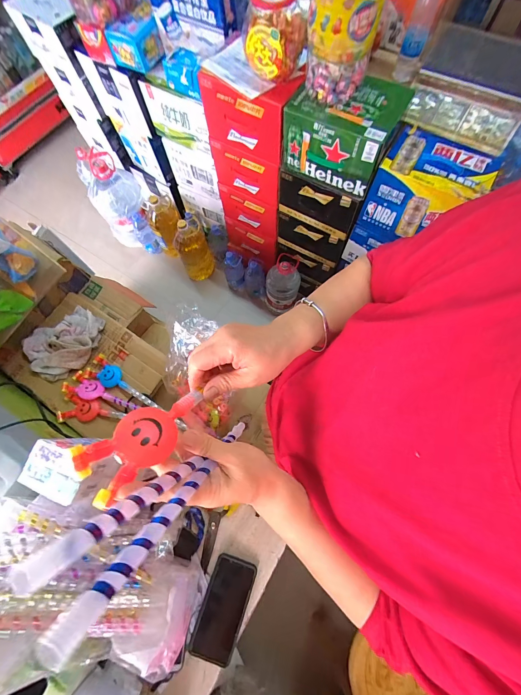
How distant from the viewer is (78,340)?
703mm

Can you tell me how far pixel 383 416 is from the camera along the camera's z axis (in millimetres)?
245

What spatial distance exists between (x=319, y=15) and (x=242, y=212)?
655 mm

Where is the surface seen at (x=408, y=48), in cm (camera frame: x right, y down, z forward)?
(44.9, -90.8, 87.5)

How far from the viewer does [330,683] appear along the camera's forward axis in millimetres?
946

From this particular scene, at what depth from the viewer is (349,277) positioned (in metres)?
0.38

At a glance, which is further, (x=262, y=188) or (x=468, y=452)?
(x=262, y=188)

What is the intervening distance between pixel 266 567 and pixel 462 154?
108.5 cm

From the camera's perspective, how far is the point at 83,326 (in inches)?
28.55

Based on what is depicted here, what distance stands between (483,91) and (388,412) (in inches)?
38.76

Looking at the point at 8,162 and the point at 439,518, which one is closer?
the point at 439,518

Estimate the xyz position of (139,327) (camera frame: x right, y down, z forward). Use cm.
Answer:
(-35.1, -5.8, 81.9)

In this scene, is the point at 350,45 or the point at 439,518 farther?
the point at 350,45

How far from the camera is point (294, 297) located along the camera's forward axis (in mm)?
1359

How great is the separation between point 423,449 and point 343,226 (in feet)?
3.00

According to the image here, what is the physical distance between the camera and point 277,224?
116.1cm

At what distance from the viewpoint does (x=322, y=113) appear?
2.373 ft

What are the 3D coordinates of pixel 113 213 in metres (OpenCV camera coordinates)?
(-0.773, -0.702, 1.497)

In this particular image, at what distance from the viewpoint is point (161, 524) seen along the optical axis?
0.20 metres

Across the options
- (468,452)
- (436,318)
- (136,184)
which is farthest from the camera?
(136,184)

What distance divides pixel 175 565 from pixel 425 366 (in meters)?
0.50

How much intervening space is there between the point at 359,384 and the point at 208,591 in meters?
0.49

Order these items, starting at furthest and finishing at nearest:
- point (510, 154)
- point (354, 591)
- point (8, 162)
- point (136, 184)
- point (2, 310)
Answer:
point (8, 162) > point (136, 184) > point (510, 154) > point (2, 310) > point (354, 591)
